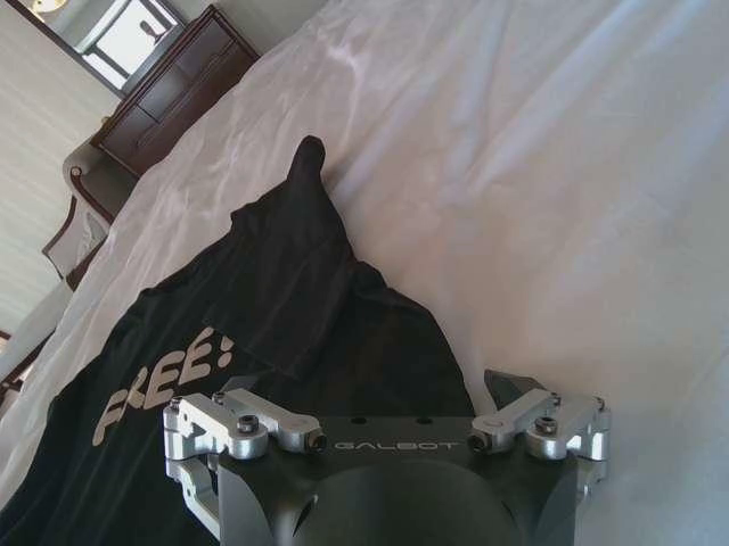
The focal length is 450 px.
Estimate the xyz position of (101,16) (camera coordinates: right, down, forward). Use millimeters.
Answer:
(-1597, -1626, 2737)

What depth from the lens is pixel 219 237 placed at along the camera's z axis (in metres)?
0.56

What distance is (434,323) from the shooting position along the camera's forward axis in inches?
9.31

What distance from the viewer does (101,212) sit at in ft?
8.84

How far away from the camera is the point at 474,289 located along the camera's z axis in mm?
235

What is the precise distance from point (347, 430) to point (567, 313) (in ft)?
0.38

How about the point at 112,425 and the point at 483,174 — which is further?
the point at 112,425

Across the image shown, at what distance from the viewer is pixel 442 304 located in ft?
0.81

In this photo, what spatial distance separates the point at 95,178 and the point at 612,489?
3137 mm

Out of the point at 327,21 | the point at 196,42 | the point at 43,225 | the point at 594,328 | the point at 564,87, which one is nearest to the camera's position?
the point at 594,328

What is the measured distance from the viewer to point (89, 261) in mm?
1646

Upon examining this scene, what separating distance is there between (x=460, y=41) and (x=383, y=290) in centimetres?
27.2

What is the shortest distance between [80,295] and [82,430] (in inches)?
24.51

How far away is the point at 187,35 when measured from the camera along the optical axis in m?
2.52

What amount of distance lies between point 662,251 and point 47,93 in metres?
3.69

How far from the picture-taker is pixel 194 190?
0.81 meters

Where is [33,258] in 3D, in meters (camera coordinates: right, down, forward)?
(-2.538, -0.143, 3.438)

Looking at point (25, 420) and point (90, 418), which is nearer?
point (90, 418)

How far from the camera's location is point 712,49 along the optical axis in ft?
0.68

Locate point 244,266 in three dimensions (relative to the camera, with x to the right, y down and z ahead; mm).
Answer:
(-112, -10, 437)

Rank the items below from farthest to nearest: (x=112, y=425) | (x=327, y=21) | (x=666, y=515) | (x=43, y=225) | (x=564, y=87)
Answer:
(x=43, y=225)
(x=327, y=21)
(x=112, y=425)
(x=564, y=87)
(x=666, y=515)

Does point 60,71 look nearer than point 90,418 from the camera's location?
No

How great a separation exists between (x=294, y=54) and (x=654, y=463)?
1.15 meters
